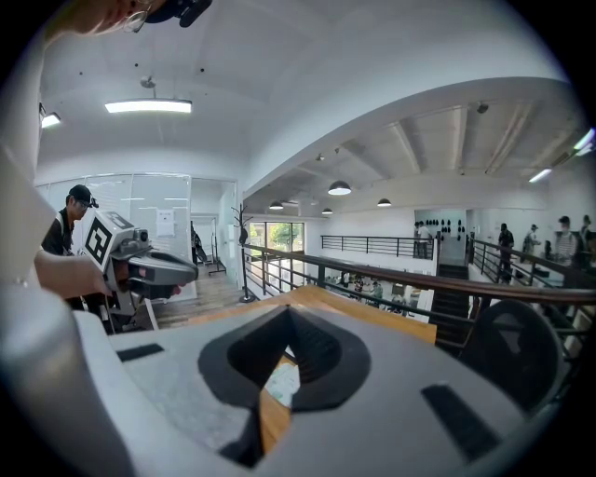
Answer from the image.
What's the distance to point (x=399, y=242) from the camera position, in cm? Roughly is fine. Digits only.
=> 451
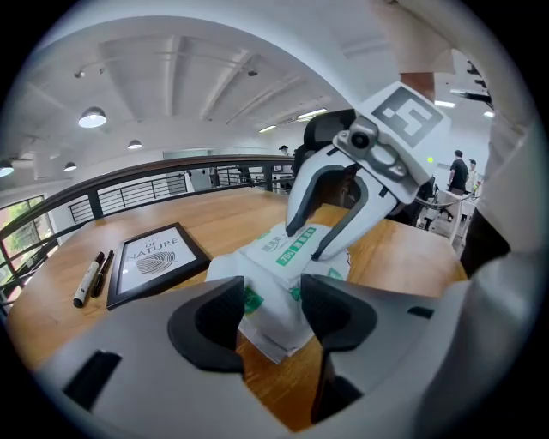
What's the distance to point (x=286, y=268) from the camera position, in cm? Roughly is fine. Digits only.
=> 11
